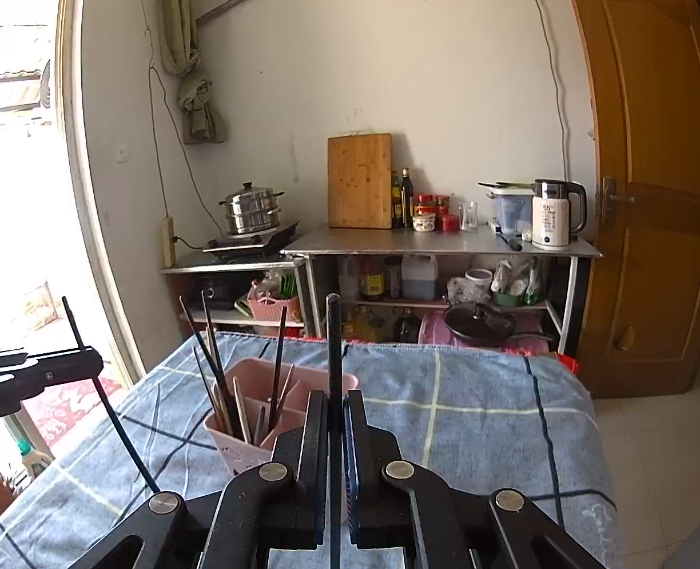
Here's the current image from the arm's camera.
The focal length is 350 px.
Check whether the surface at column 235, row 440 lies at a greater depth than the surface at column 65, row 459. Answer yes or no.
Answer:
no
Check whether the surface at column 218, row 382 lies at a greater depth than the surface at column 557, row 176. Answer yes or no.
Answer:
no
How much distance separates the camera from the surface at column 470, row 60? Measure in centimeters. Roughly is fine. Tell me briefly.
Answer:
Approximately 130cm.
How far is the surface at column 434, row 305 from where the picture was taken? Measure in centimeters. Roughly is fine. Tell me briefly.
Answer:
154cm.
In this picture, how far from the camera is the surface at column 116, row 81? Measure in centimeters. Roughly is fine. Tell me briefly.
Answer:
About 111cm from the camera.
